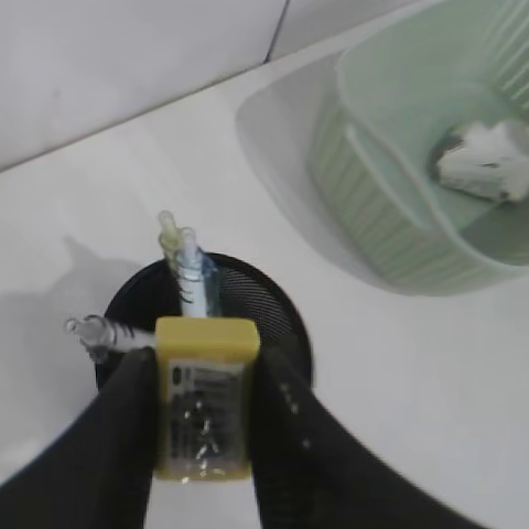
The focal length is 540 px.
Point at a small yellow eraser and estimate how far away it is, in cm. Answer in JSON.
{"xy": [207, 355], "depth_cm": 10.5}
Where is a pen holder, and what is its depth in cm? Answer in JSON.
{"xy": [249, 294], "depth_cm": 22.6}
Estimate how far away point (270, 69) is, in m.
0.390
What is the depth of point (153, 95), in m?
0.359
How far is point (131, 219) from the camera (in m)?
0.329
